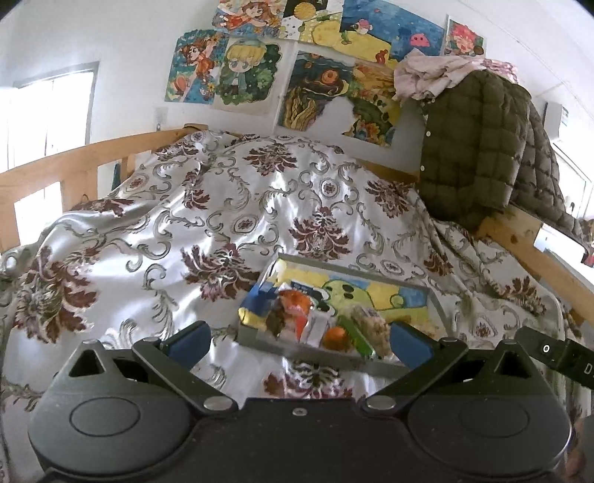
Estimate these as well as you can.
Locate the bed and estimate the distance from the camera (mm). (Use "unknown" if it's out of view.) Answer: [208, 208], 665 mm
What distance is the snack tray from the camera at? Answer in a sentence. (Use "unknown" if it's out of view.) Answer: The scene depth at the snack tray is 549 mm.
What's the z-distance of the hanging quilted jacket from the camera? Answer in a sentence. (Use "unknown" if it's out of view.) Answer: The hanging quilted jacket appears at a camera distance of 746 mm.
